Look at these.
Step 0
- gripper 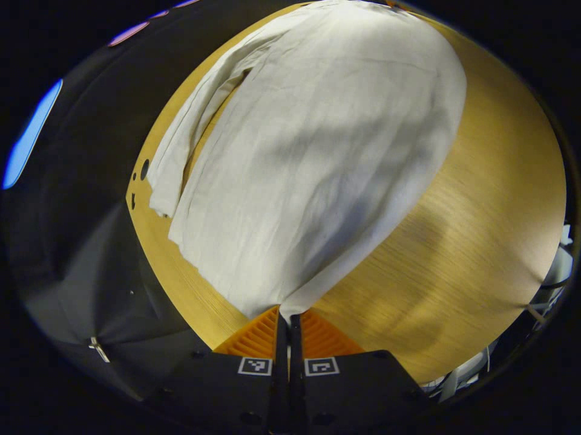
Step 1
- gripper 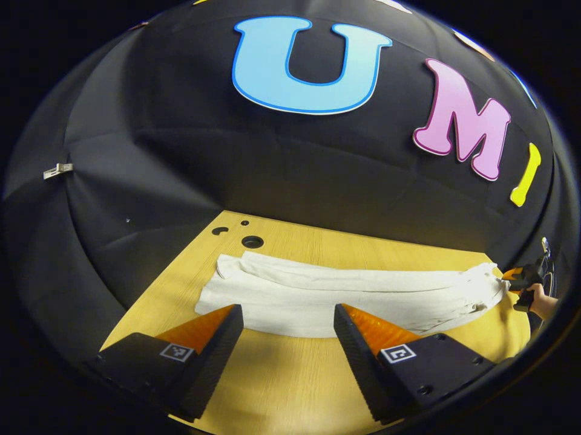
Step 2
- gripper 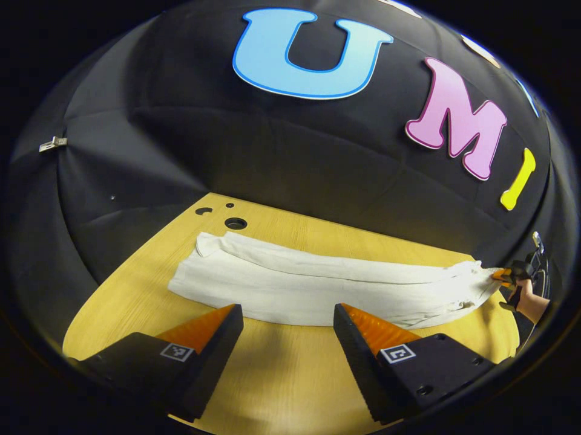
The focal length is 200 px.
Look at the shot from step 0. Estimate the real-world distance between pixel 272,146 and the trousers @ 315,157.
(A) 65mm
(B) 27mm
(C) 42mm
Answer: (C) 42mm
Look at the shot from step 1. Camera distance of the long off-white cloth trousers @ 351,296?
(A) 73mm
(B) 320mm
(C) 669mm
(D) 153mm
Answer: (B) 320mm
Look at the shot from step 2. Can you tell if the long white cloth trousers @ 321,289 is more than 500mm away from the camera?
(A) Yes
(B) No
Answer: (B) No
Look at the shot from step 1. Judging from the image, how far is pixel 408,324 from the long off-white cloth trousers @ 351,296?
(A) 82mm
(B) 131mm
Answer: (B) 131mm
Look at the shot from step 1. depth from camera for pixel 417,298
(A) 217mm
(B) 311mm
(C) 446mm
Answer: (B) 311mm
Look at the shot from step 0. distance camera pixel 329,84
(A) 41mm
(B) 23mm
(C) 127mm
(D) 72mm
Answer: (C) 127mm
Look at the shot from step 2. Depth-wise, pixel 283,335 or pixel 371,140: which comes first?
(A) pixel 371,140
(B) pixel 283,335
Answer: (B) pixel 283,335
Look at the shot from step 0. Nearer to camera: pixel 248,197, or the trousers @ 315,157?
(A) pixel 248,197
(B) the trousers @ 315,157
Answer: (B) the trousers @ 315,157
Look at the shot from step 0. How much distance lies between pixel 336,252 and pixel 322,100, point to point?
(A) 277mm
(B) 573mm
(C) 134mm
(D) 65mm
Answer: (C) 134mm
